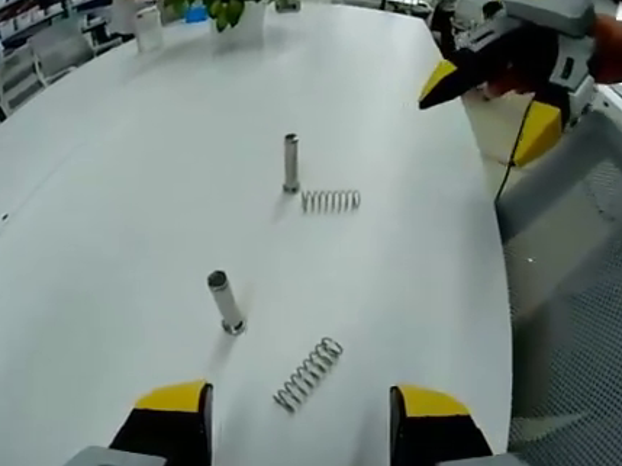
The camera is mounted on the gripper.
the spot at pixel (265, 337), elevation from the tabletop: 0 centimetres
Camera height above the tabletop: 19 centimetres
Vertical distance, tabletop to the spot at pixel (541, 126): 14 centimetres
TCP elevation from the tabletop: 7 centimetres
